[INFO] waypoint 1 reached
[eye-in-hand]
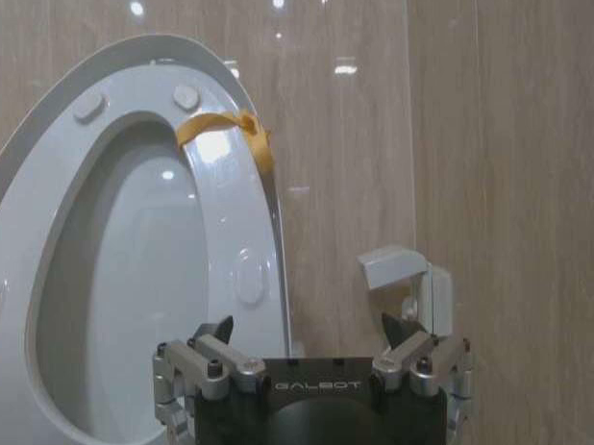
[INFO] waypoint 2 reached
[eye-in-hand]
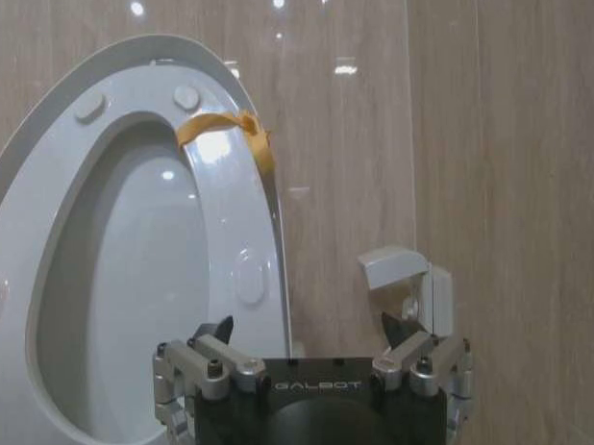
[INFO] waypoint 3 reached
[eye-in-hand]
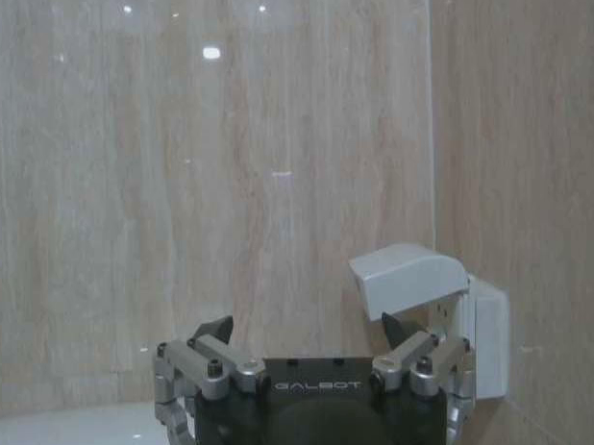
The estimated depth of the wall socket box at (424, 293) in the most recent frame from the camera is 286 mm.
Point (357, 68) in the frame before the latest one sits 691 mm from the camera.
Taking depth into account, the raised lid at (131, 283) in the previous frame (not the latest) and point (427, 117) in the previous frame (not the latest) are 597 mm apart.
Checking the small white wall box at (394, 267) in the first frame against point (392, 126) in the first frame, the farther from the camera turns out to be point (392, 126) in the first frame.
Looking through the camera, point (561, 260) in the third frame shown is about 271 mm away.
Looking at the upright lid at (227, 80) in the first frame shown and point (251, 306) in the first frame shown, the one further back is the upright lid at (227, 80) in the first frame shown.
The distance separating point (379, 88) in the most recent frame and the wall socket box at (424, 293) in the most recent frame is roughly 245 mm.
